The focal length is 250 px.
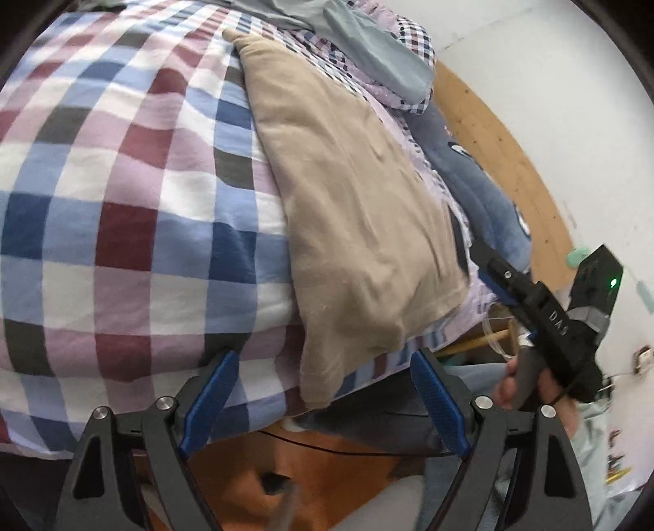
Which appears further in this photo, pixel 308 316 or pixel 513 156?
pixel 513 156

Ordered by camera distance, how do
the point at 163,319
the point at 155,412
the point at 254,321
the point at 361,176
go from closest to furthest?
1. the point at 155,412
2. the point at 163,319
3. the point at 254,321
4. the point at 361,176

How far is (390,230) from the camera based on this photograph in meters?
0.191

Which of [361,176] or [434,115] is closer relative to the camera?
[361,176]

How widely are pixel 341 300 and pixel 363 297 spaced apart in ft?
0.052

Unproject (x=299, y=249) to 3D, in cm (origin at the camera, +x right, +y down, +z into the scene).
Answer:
(-1.1, -1.7, 12.1)

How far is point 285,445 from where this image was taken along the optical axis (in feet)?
2.084

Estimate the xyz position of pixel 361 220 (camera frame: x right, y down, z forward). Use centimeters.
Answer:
(2.6, -4.1, 15.7)

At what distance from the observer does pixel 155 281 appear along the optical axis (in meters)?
0.083

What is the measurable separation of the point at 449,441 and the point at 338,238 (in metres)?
0.106

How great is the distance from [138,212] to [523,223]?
2.756 ft

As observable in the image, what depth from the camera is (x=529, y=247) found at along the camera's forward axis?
21.88 inches

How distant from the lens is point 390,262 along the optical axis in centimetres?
17.7

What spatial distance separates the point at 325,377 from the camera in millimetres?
135

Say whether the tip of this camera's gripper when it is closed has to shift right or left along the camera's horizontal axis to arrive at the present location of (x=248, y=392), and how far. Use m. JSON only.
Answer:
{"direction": "left", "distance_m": 0.041}

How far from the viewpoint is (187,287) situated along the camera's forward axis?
0.092 m

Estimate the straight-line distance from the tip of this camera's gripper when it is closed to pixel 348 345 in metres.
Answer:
0.025

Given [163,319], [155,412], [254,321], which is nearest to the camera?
[155,412]

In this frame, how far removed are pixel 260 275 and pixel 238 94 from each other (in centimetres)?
13.2

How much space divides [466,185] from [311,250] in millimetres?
719

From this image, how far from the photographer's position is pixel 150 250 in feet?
0.265

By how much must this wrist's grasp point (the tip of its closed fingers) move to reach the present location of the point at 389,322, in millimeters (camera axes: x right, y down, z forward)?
(44, -9, 29)

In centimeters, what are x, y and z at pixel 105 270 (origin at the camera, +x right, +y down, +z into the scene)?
(-8.1, -0.5, 6.8)

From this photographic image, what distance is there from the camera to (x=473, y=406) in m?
0.067

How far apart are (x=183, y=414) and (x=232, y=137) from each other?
0.138 m

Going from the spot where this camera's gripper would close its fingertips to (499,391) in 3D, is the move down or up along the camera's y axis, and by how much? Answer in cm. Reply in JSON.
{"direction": "down", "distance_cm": 6.3}

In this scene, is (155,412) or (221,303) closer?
(155,412)
